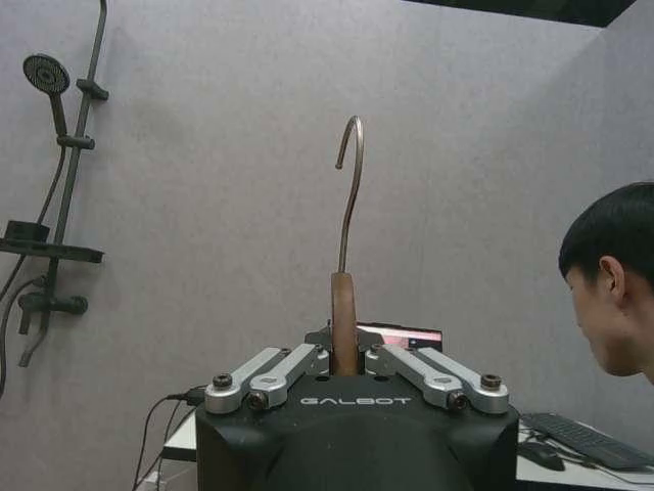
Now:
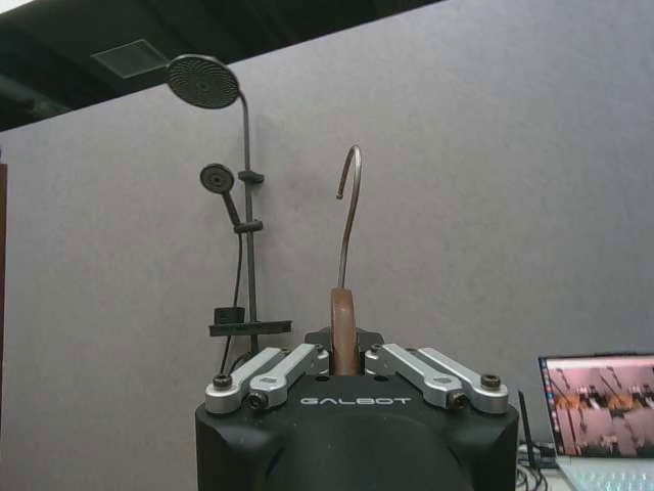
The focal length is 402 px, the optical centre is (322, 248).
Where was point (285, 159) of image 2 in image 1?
[138, 83]
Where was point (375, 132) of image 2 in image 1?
[239, 87]
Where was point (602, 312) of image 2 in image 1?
[388, 295]
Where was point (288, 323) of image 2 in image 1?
[99, 254]
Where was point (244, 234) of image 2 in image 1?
[69, 149]
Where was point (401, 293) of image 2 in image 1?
[226, 246]
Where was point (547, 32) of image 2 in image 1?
[404, 52]
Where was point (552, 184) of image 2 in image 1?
[377, 181]
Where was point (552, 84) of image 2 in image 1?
[397, 97]
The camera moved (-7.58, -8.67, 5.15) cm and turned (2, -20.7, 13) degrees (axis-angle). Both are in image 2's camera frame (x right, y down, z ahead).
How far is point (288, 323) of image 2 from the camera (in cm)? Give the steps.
Same point in image 1: (99, 254)
Lens distortion: small
With the camera's turn undone = (99, 254) rotated by (-2, 20.7, -13) degrees = (269, 296)
Shift in y = 296 − 323 = -27 px
Pixels from centre = 296 − 248 = 48 px
Depth = (focal length × move down − pixels from centre × move ahead) / shift = (402 × (-8.67) − 48 × 5.15) / (-27) = (-3485.34 − 247.2) / (-27) = -3732.54 / (-27) = 138.2 cm
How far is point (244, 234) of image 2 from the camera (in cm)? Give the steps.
Same point in image 1: (69, 149)
Lens distortion: small
With the camera's turn undone = (69, 149) rotated by (-2, 20.7, -13) degrees = (229, 212)
Shift in y = 212 − 234 = -22 px
Pixels from centre = 212 − 248 = -36 px
Depth = (focal length × move down − pixels from centre × move ahead) / shift = (402 × (-8.67) − (-36) × 5.15) / (-22) = (-3485.34 − (-185.4)) / (-22) = -3299.94 / (-22) = 150.0 cm
